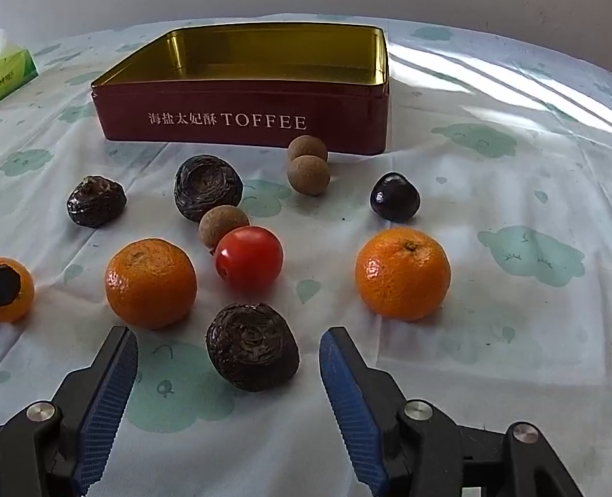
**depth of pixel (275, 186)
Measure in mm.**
240 millimeters

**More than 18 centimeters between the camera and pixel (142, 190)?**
Yes

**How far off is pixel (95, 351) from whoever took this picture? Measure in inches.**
6.1 inches

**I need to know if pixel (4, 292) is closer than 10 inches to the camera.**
Yes

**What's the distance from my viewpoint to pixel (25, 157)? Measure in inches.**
11.1 inches

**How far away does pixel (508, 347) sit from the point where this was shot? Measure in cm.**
15.8 centimeters

